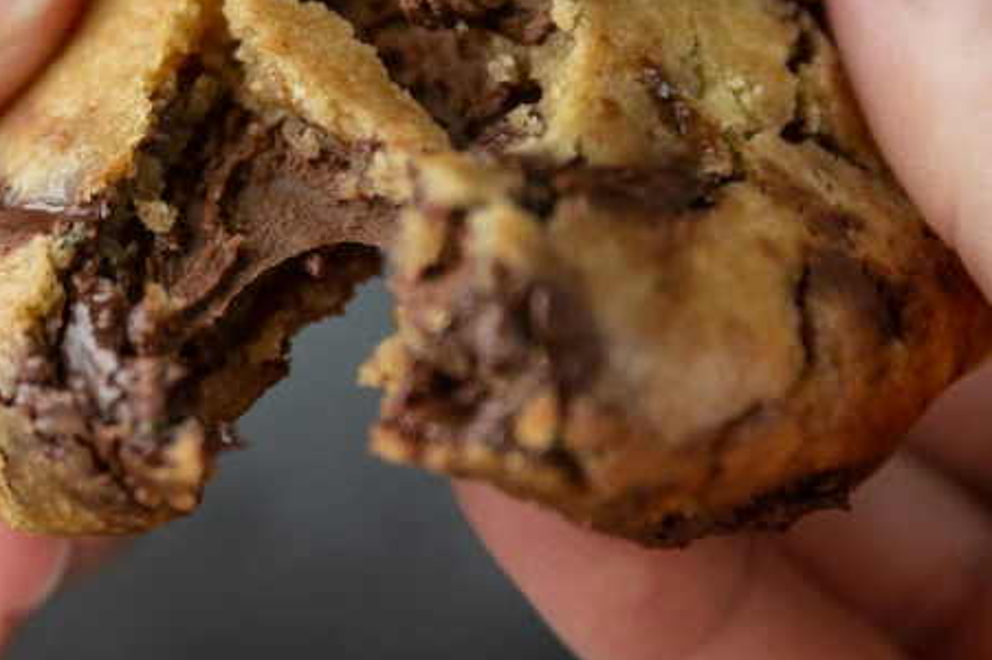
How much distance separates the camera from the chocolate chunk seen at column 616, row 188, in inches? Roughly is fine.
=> 6 in
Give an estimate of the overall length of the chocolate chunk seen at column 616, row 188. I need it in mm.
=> 13 mm
